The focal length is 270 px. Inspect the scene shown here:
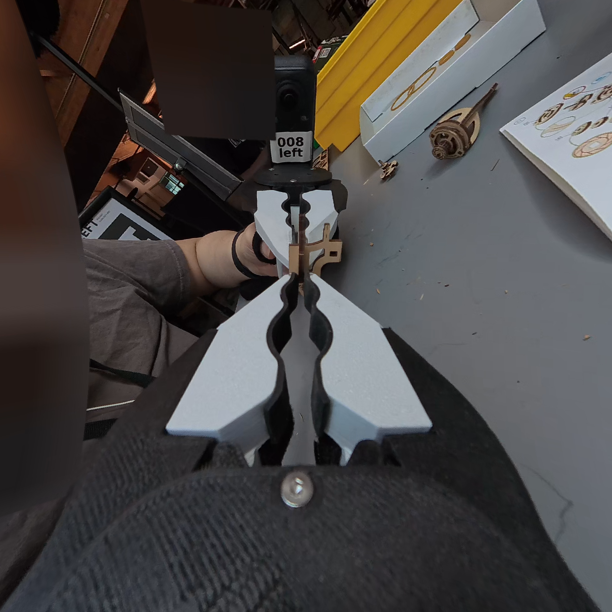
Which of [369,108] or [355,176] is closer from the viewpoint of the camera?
[355,176]

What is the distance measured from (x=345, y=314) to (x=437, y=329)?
79 millimetres

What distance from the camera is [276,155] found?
0.850 feet

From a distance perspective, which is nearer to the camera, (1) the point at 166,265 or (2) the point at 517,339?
(2) the point at 517,339

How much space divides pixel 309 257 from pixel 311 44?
5.56 metres

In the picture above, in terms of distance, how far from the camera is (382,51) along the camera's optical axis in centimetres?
39.1

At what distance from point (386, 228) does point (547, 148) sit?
116 mm

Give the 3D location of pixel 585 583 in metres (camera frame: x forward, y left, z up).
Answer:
(0.078, -0.076, -0.076)

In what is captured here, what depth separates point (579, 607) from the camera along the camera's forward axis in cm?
4.3

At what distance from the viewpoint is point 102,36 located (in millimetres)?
3572

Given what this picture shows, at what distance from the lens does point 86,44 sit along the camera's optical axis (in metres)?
3.57

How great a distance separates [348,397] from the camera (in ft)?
0.24

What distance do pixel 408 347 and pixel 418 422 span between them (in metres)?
0.03

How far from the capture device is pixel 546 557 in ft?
0.15

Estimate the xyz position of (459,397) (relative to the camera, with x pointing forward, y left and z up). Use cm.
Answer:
(7.3, -4.0, -2.4)

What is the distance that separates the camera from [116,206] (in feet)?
2.55

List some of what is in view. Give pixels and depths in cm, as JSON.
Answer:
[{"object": "booklet", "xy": [576, 148], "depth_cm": 13.5}, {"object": "wheel-and-shaft subassembly", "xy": [453, 137], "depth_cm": 21.4}, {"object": "white box", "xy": [453, 70], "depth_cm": 25.5}]

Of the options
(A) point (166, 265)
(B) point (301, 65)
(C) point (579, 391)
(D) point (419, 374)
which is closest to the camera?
(D) point (419, 374)
